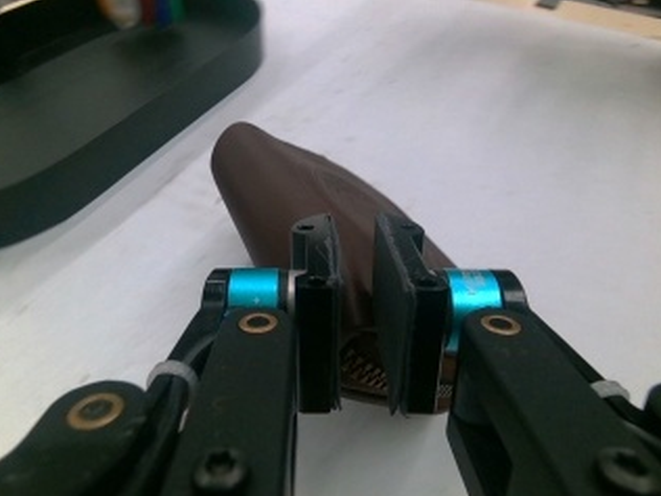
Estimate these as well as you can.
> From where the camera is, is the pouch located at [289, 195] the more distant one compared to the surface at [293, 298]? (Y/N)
Y
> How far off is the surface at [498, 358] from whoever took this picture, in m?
0.064 m
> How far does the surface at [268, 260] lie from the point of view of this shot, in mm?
143 mm
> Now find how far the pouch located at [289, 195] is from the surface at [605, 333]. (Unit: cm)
14.6 cm
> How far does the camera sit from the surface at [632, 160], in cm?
27.9 cm
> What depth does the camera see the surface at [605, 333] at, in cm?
19.3 cm
